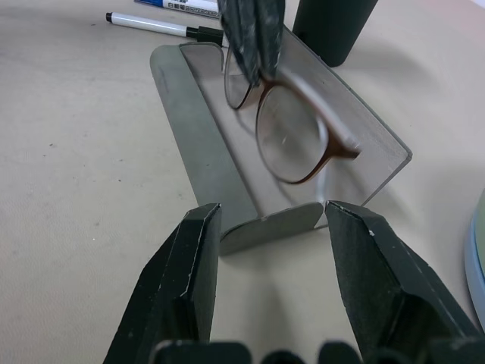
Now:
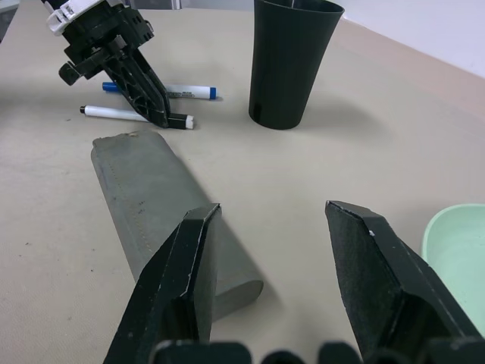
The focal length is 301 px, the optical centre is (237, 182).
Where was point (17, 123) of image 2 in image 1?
[37, 20]
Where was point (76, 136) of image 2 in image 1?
[102, 43]
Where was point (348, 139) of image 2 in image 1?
[396, 86]
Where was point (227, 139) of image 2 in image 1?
hidden
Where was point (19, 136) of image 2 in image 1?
[40, 35]
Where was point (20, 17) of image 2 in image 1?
out of view
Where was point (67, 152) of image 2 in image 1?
[93, 58]
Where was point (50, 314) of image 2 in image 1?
[77, 217]
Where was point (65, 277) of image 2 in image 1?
[92, 183]
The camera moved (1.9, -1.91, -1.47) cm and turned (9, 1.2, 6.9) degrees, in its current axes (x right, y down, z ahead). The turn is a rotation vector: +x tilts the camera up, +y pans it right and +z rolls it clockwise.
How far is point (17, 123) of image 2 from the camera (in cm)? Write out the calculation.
Same point in image 1: (37, 20)
Lens distortion: small
Without the rotation = (37, 20) rotated by (-9, -1.2, -6.9) degrees = (26, 98)
Parallax in y = 98 - 123 = -25 px
Pixels from centre = 98 - 182 = -84 px
Depth = (focal length * move down - pixels from centre * move ahead) / parallax = (301 * (-1.91) - (-84) * (-1.47)) / (-25) = (-574.91 - 123.48) / (-25) = -698.39 / (-25) = 27.9 cm
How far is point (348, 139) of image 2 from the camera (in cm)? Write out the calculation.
Same point in image 1: (396, 86)
Lens distortion: small
Without the rotation = (396, 86) rotated by (-9, -1.2, -6.9) degrees = (373, 120)
Parallax in x = 373 - 348 = 25 px
Pixels from centre = 373 - 237 = 136 px
Depth = (focal length * move right - pixels from centre * move ahead) / parallax = (301 * 1.9 - 136 * (-1.47)) / 25 = (571.9 - (-199.92)) / 25 = 771.82 / 25 = 30.9 cm
